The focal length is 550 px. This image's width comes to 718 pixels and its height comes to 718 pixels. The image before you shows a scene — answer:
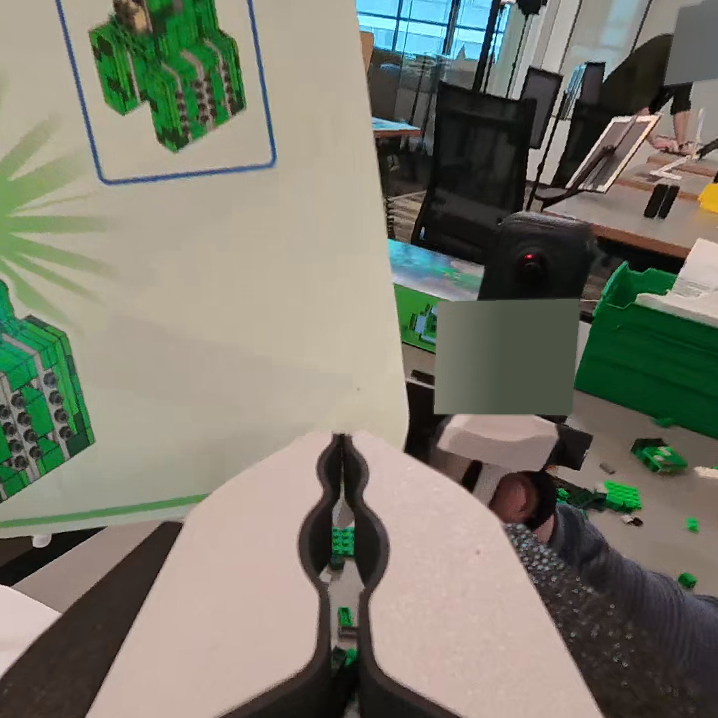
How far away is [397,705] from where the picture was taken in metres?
0.061

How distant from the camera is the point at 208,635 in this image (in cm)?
6.8

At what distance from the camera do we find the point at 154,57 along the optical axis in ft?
0.427

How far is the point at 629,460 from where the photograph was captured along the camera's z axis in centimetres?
61.1

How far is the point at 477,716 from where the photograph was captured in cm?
5.8

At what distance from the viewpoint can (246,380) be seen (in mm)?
145

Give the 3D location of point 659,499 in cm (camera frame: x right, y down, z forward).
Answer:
(30.8, 14.9, 55.0)

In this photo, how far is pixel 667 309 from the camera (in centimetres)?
66.7

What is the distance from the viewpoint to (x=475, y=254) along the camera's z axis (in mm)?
2538

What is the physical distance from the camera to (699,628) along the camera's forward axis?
283 millimetres
